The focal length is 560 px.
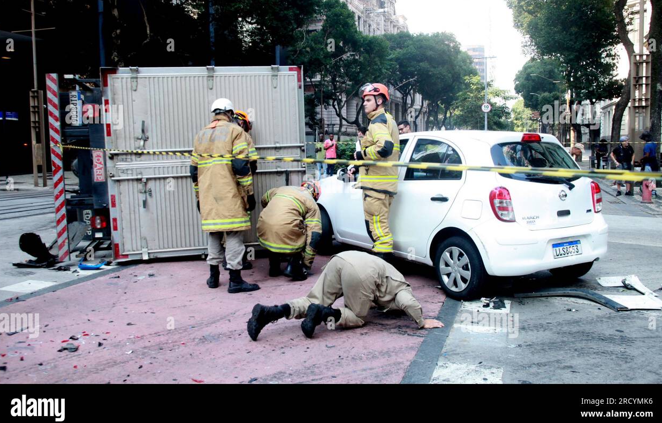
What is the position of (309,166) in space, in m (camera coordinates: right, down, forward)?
(-1.12, -2.32, 28.56)

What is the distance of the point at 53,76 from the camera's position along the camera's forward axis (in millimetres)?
7149

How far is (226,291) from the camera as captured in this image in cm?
617

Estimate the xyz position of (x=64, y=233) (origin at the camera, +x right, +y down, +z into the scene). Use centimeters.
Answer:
(-355, 29, 747)

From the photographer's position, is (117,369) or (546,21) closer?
(117,369)

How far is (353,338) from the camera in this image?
4569mm

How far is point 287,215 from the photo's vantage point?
6392mm

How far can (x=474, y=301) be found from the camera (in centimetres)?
554

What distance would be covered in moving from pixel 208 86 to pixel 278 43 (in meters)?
17.2

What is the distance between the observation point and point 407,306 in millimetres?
4615

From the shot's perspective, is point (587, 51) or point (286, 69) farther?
point (587, 51)

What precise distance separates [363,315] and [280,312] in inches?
28.5

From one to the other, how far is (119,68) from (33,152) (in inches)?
563

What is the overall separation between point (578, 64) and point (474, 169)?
1092 inches

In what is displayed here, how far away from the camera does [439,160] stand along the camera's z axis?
602 cm

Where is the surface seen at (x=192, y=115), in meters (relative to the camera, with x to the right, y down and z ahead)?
(-1.86, -1.29, 7.52)

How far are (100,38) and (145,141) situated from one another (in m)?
6.48

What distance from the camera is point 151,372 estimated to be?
3921 mm

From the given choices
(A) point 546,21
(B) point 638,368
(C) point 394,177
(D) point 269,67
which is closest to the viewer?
(B) point 638,368

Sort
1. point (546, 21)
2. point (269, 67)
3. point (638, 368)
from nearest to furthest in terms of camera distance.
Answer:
point (638, 368) < point (269, 67) < point (546, 21)

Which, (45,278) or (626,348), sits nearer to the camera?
(626,348)

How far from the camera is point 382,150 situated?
20.0ft

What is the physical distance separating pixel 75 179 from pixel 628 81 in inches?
857
